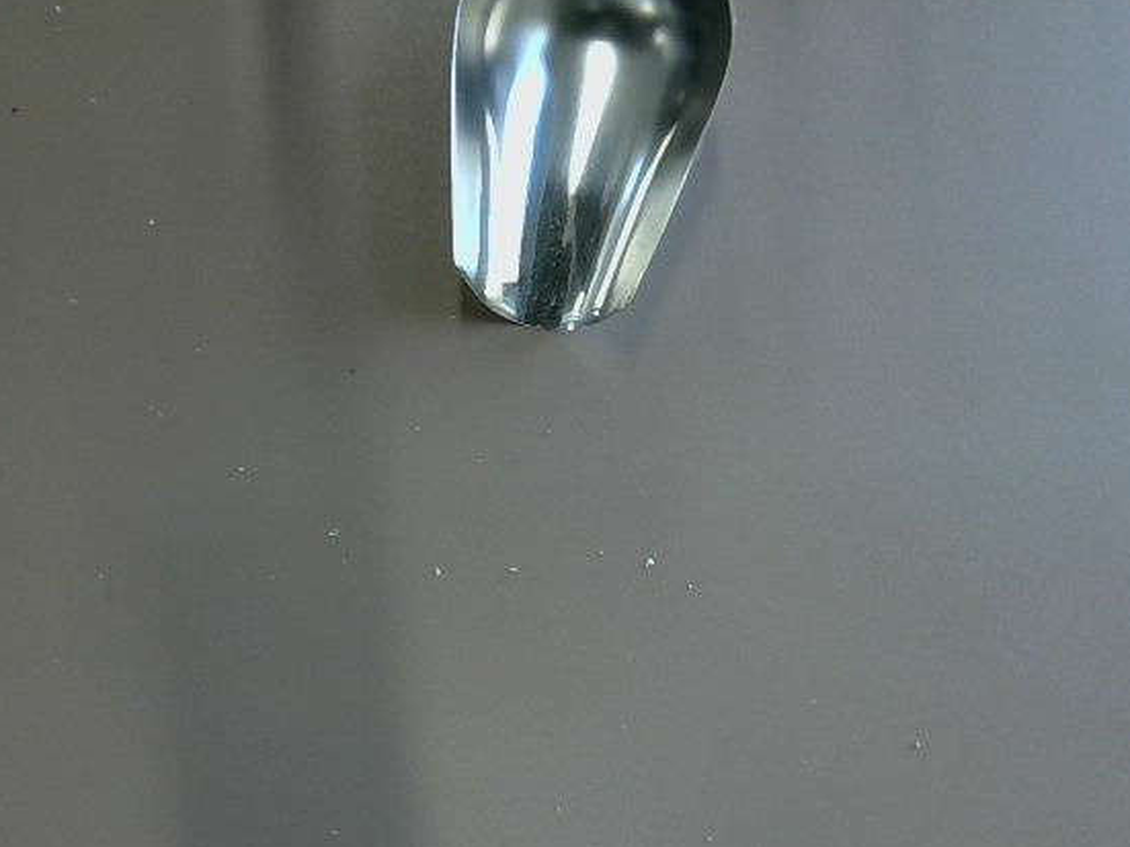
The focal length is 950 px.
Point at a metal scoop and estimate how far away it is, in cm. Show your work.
Position in the image: (589, 74)
Opposite edges: (452, 150), (694, 150)
Apparent span = 694 - 452 = 242 px
Real span ≈ 8.5 cm
Distance = focal length · real span / apparent span = 950 · 8.5 / 242 = 33.4 cm
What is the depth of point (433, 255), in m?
0.362
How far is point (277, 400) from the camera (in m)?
0.361
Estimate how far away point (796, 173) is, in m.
0.361
